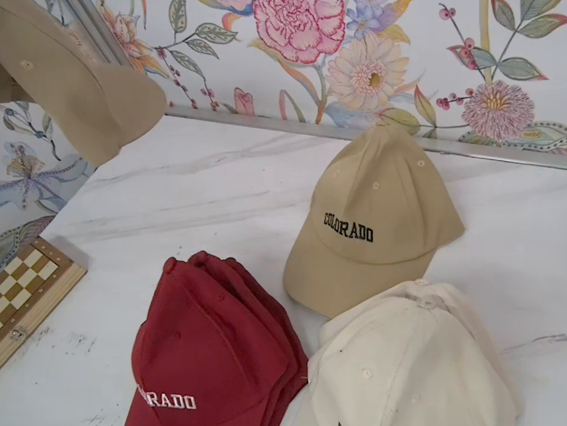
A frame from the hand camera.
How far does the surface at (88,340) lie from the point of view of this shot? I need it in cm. 57.3
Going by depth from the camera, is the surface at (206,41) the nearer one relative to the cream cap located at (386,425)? No
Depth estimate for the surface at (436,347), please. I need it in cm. 29.7
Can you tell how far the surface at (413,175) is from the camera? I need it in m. 0.459
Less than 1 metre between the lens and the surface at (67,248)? Yes
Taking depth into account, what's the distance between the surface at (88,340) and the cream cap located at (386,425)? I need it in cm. 44.8
